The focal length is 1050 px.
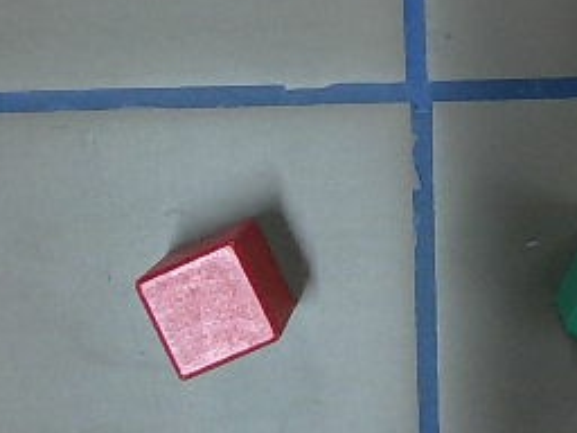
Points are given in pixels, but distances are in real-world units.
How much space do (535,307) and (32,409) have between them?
25.0 cm

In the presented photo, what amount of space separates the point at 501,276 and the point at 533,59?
0.340 feet

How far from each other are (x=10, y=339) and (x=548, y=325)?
0.854 ft

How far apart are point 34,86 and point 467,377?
0.248m

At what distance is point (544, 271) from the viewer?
1.608 feet

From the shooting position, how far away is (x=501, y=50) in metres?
0.472

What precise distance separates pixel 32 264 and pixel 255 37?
154mm

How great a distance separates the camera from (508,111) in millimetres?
477

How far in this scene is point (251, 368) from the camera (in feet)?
1.702

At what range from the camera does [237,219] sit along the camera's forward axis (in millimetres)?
505

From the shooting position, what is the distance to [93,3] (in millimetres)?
493

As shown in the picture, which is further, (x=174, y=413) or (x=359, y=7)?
(x=174, y=413)

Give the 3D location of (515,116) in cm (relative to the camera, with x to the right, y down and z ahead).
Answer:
(10.5, -4.6, 47.7)

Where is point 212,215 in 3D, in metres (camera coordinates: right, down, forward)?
(-0.035, -0.001, 0.506)

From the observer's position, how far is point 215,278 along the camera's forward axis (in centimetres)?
46.0

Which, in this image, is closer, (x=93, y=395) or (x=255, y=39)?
(x=255, y=39)

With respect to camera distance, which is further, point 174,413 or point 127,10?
point 174,413

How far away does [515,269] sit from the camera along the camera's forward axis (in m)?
0.492

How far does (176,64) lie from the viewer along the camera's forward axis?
1.619 ft

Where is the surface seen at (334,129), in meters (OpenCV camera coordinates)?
(0.022, -0.041, 0.490)

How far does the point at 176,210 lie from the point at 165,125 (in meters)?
0.041
